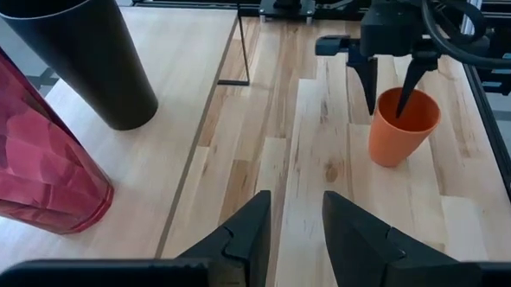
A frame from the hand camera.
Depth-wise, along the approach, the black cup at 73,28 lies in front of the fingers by 11.8cm.
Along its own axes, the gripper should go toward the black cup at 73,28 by 15.5cm to the left and 7.3cm up.
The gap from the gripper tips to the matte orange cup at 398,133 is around 28.8cm.
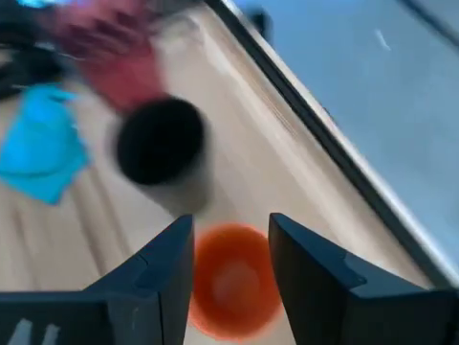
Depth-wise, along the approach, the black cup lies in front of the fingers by 21.7cm.
